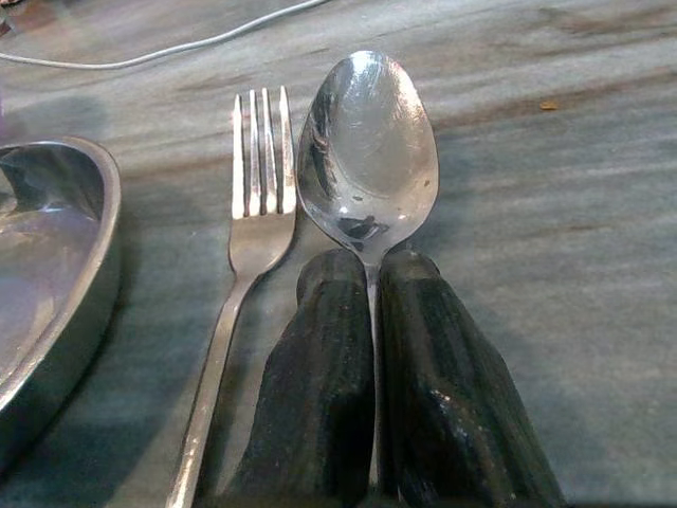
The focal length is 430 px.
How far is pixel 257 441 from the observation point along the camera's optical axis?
5.6 centimetres

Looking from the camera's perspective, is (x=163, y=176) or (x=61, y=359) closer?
(x=61, y=359)

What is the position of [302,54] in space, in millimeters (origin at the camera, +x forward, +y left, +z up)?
(224, 19, 101)

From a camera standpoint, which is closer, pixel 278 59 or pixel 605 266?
pixel 605 266

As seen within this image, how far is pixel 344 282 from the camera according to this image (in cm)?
8.4

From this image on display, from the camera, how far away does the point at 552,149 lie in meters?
0.131

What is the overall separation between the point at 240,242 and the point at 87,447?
6.4cm

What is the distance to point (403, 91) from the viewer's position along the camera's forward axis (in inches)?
4.89

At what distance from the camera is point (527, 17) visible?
187 millimetres

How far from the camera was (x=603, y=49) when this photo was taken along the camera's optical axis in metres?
0.159

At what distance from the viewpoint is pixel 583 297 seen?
0.098 metres

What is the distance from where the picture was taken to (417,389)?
0.200 ft

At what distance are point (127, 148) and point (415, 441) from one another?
0.644ft

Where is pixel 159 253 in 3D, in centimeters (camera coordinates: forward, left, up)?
(14.4, 6.0, -0.2)

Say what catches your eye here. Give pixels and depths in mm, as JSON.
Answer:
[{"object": "spoon", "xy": [368, 147], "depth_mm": 122}]

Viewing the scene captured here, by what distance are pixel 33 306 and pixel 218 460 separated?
8.8 cm

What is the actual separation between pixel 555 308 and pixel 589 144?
59mm

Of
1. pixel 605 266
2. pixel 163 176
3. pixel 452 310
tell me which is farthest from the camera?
pixel 163 176
